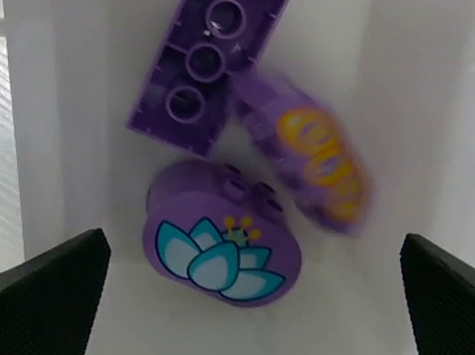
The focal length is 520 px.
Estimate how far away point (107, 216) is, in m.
0.211
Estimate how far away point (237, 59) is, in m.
0.177
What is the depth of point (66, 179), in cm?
14.6
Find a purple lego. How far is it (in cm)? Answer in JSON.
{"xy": [226, 17], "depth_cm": 17.1}
